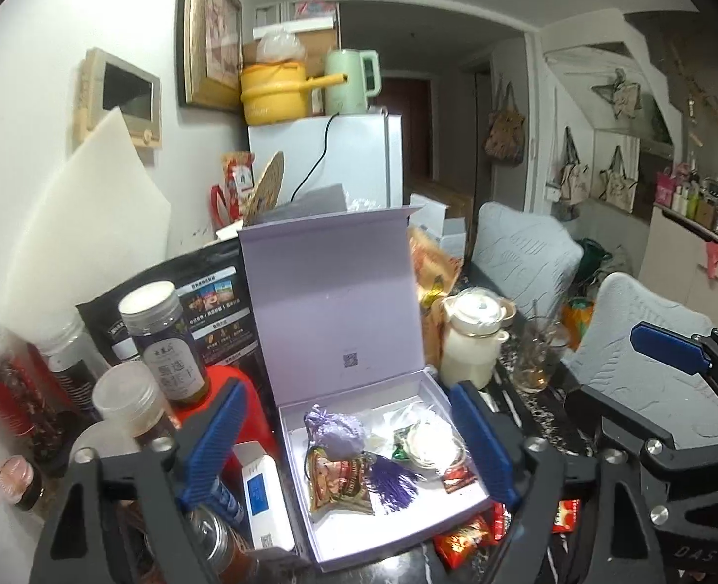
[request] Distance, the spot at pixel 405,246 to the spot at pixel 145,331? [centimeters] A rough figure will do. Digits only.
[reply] 34
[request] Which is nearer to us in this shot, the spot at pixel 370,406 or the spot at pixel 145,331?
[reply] spot at pixel 145,331
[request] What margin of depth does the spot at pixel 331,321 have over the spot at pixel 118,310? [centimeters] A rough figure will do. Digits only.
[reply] 13
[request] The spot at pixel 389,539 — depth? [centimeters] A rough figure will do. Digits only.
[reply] 22
